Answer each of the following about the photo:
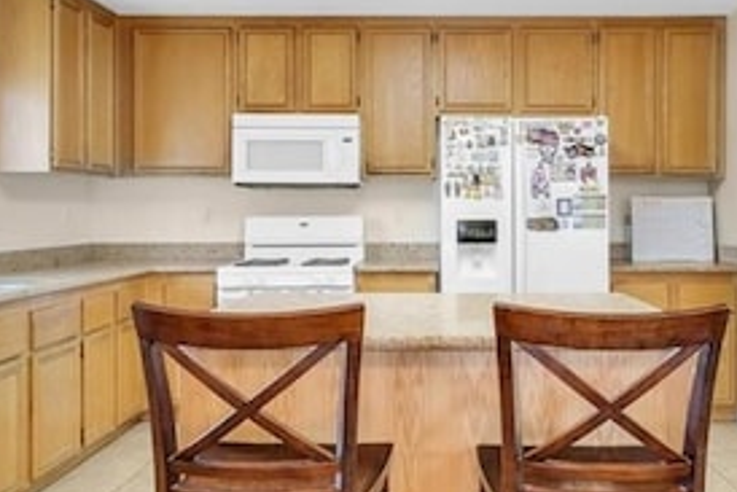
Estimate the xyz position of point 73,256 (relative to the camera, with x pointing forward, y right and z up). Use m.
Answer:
(4.96, -1.76, -0.05)

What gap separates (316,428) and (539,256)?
2.52 m

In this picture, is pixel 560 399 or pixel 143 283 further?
pixel 143 283

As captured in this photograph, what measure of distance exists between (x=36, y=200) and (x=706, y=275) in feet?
12.4

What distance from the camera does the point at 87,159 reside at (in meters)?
4.44

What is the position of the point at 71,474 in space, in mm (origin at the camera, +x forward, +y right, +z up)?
(3867, -1361, -1053)

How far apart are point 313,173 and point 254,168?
36 cm

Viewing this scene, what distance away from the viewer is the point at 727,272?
167 inches

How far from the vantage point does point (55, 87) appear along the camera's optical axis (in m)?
4.10

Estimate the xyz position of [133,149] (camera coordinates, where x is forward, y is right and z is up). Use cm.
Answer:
(495, -142, 61)

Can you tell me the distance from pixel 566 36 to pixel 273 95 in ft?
6.01

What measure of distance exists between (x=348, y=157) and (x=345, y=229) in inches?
21.9

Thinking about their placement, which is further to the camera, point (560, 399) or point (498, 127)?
point (498, 127)

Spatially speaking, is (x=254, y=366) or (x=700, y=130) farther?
(x=700, y=130)

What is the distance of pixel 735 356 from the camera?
432 centimetres

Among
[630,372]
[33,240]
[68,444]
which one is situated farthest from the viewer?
[33,240]

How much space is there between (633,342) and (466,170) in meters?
2.98

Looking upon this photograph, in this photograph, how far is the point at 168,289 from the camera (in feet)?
15.4

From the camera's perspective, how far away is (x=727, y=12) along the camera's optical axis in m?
4.36

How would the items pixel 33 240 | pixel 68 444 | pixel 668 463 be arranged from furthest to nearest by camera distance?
pixel 33 240 > pixel 68 444 > pixel 668 463

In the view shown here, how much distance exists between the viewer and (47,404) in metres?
3.56

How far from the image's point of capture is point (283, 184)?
4749 mm

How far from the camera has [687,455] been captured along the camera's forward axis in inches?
59.9
